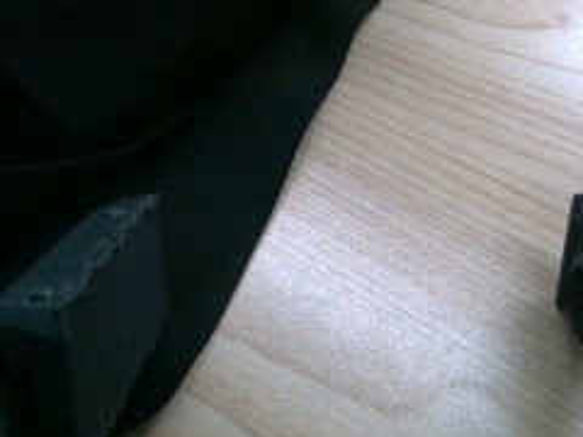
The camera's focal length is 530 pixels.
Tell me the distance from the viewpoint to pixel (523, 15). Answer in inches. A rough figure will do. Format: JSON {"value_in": 6}
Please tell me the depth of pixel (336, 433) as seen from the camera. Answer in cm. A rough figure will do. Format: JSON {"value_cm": 10}
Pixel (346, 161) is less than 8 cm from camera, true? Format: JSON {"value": false}
